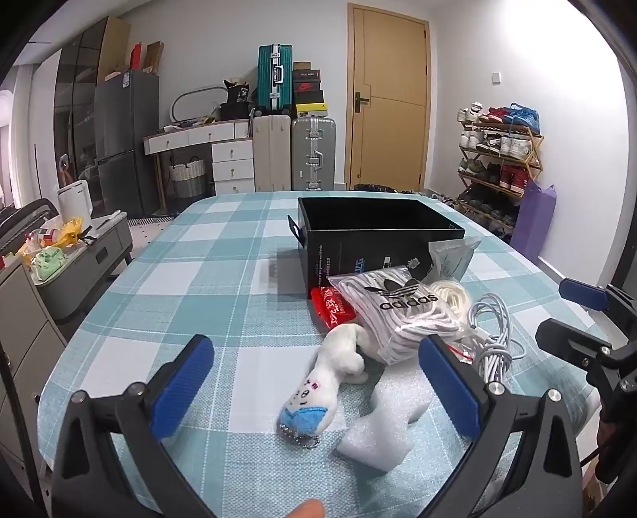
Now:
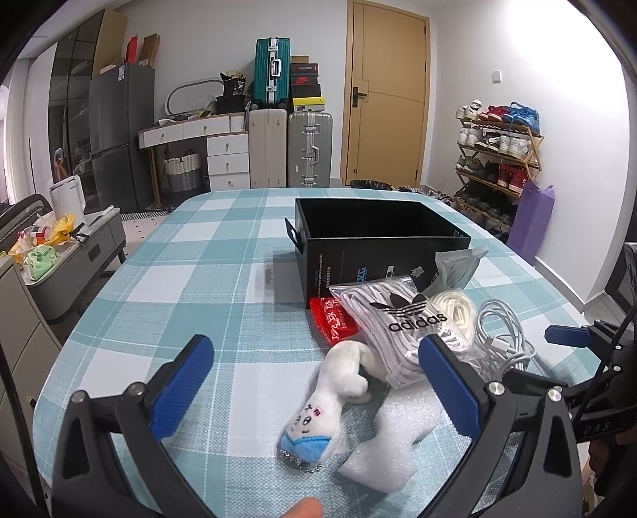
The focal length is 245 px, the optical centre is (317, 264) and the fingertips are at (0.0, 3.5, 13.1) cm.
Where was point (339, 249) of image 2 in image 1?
[337, 240]
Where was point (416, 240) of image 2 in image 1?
[410, 232]
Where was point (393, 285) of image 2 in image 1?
[388, 272]
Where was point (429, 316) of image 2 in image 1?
[420, 297]
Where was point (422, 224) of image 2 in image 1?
[417, 218]
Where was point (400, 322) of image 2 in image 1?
[392, 302]
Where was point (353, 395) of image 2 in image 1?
[349, 371]
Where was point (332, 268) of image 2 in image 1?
[331, 259]
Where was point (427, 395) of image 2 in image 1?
[420, 374]
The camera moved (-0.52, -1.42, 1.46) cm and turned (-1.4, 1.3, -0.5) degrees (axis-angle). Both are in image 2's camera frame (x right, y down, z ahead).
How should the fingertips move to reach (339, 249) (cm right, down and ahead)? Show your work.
Same point in image 1: (337, 240)
Lens distortion: small
With the camera's turn undone = (337, 240) rotated by (1.4, -1.3, 0.5) degrees = (332, 234)
Shift in y = 234 - 249 = -15 px
Pixels from centre = 234 - 264 = -30 px
Depth = (focal length * move down - pixels from centre * move ahead) / shift = (245 * (-1.42) - (-30) * 1.46) / (-15) = (-347.9 - (-43.8)) / (-15) = -304.1 / (-15) = 20.3 cm
Right of the camera = (x - centre x) * depth / focal length = (339 - 317) * 20.3 / 245 = 1.8 cm
Down from the camera = (y - centre y) * depth / focal length = (249 - 264) * 20.3 / 245 = -1.2 cm
Offset = (right, down, depth) - fingertips = (1.8, -1.2, 20.3) - (0.0, 3.5, 13.1) = (1.8, -4.7, 7.2) cm
Between the fingers? no
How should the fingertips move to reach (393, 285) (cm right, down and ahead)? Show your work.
Same point in image 1: (388, 272)
Lens distortion: small
With the camera's turn undone = (388, 272) rotated by (1.4, -1.3, 0.5) degrees = (382, 267)
Shift in y = 267 - 285 = -18 px
Pixels from centre = 267 - 264 = 3 px
Depth = (focal length * move down - pixels from centre * move ahead) / shift = (245 * (-1.42) - 3 * 1.46) / (-18) = (-347.9 - 4.38) / (-18) = -352.28 / (-18) = 19.6 cm
Right of the camera ≈ 6.4 cm
Down from the camera ≈ 1.7 cm
Offset = (right, down, depth) - fingertips = (6.4, 1.7, 19.6) - (0.0, 3.5, 13.1) = (6.4, -1.8, 6.5) cm
Between the fingers? no
